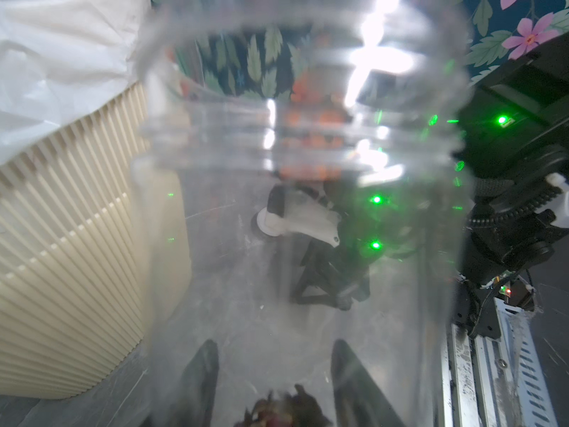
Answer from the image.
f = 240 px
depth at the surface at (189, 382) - 6.9 cm
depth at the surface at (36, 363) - 18.0 cm
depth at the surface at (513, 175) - 18.4 cm
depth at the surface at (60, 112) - 9.7 cm
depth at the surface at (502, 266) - 31.7 cm
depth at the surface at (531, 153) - 17.8 cm
